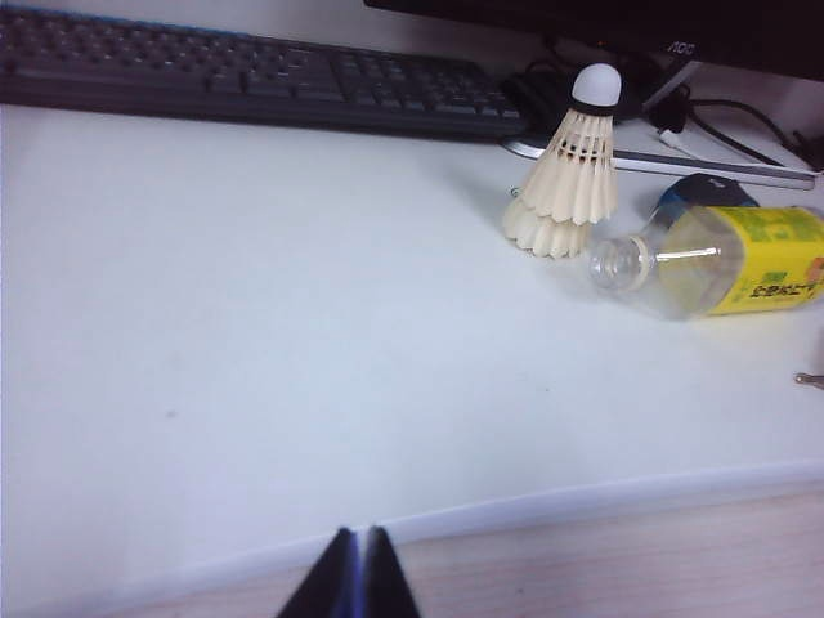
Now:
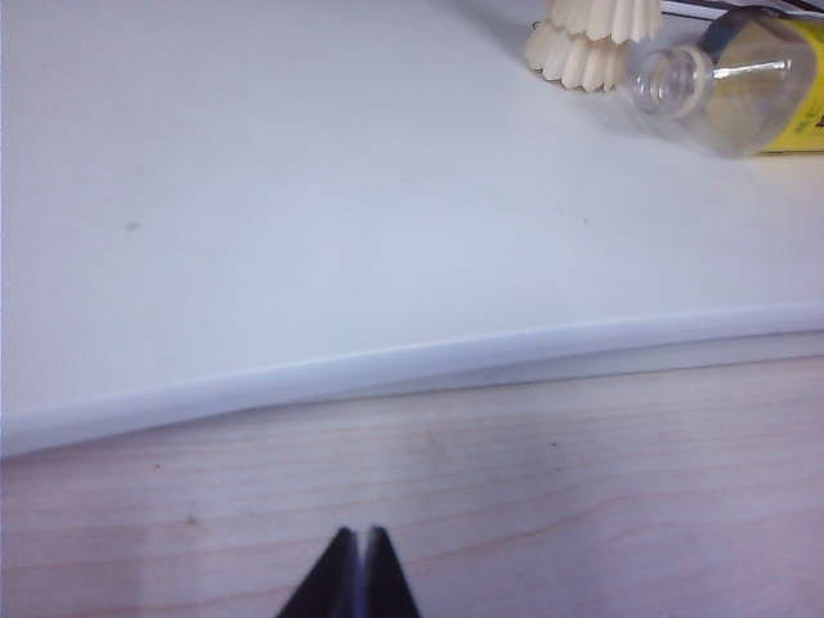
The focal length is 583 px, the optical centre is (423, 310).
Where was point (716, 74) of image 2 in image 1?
[658, 258]
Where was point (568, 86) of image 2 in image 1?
[538, 255]
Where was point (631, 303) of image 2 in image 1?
[582, 470]
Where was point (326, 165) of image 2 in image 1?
[330, 343]
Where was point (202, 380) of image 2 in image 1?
[223, 556]
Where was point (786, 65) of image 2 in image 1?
[717, 251]
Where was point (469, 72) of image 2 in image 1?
[454, 244]
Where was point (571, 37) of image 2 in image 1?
[539, 217]
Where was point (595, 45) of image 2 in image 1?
[560, 224]
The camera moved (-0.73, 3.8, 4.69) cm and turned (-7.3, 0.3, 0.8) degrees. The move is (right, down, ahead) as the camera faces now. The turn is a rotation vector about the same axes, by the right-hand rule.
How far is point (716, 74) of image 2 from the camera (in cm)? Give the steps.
In image 1: (658, 258)
Lens distortion: small
Without the rotation = (658, 258) rotated by (7.3, -0.3, -0.8) degrees = (658, 179)
Parallax in y = 179 − 74 = 105 px
Pixels from centre = 179 − 310 = -131 px
Depth = (focal length × move down − pixels from centre × move ahead) / parallax = (583 × 3.8 − (-131) × 4.69) / 105 = (2215.4 − (-614.39)) / 105 = 2829.79 / 105 = 27.0 cm
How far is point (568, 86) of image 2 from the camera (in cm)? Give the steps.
In image 1: (538, 255)
Lens distortion: small
Without the rotation = (538, 255) rotated by (7.3, -0.3, -0.8) degrees = (536, 177)
Parallax in y = 177 − 86 = 91 px
Pixels from centre = 177 − 310 = -133 px
Depth = (focal length × move down − pixels from centre × move ahead) / parallax = (583 × 3.8 − (-133) × 4.69) / 91 = (2215.4 − (-623.77)) / 91 = 2839.17 / 91 = 31.2 cm
